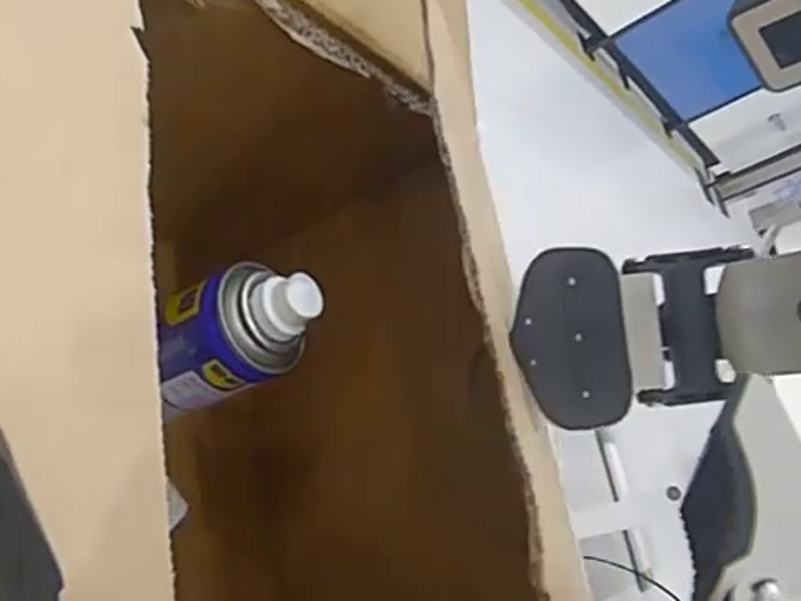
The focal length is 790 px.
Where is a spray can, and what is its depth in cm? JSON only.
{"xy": [232, 333], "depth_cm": 28.2}
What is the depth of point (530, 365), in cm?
25.3
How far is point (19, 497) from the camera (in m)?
0.11
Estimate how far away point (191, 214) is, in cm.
37.9
